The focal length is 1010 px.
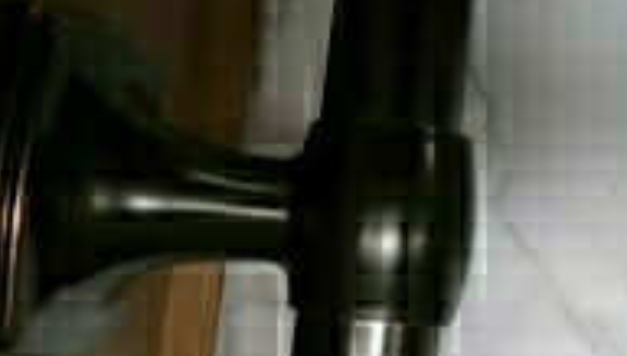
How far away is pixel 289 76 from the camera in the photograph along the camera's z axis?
0.703ft

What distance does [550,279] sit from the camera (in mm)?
204

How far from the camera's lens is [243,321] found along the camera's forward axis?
8.43 inches

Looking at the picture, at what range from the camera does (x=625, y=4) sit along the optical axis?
205 millimetres

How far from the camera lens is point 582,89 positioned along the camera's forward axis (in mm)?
204

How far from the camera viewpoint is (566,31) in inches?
8.09

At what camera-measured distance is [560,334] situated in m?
0.203

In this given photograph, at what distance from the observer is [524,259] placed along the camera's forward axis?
0.672 ft
